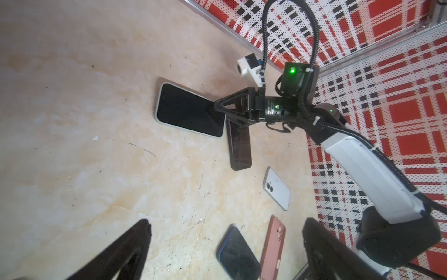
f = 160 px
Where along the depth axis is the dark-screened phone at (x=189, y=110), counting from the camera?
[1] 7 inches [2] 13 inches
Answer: [2] 13 inches
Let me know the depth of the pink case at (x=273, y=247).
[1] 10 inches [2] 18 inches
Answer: [2] 18 inches
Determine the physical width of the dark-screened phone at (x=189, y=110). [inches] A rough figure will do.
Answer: 3 inches
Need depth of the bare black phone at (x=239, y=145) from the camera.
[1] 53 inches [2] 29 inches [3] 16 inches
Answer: [3] 16 inches
